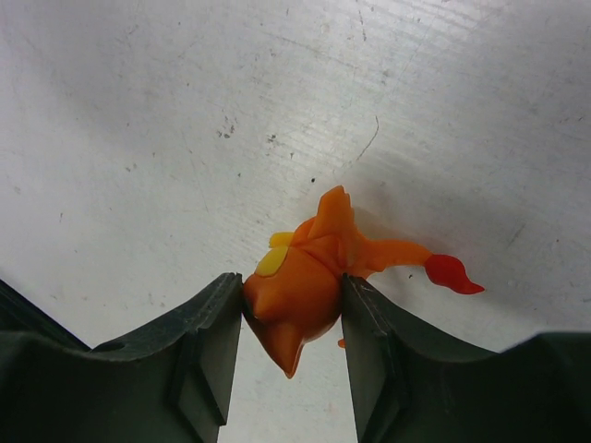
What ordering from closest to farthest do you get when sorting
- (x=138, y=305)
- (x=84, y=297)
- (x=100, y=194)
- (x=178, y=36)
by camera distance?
(x=178, y=36) → (x=100, y=194) → (x=138, y=305) → (x=84, y=297)

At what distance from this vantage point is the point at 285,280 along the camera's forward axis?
13.2 centimetres

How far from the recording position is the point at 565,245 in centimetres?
13.5

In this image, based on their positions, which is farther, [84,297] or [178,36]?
[84,297]

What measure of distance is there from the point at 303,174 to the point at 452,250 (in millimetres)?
74

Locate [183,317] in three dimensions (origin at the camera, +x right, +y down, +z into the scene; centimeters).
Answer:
(-2.8, 2.5, 9.3)

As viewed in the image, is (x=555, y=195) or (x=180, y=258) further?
(x=180, y=258)

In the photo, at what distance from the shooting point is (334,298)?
5.35 inches

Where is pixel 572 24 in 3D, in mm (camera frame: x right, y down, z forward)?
(87, -61, 112)

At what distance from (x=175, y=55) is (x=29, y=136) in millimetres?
157

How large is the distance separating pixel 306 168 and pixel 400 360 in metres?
0.114

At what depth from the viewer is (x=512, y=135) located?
12.9cm

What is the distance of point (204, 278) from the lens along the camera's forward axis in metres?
0.232

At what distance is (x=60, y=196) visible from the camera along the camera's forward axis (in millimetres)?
270

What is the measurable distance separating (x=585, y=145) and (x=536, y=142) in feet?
0.046

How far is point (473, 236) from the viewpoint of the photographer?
0.148 meters

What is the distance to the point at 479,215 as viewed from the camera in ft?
0.473

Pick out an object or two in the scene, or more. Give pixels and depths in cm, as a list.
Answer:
- orange toy (299, 286): 13.1 cm
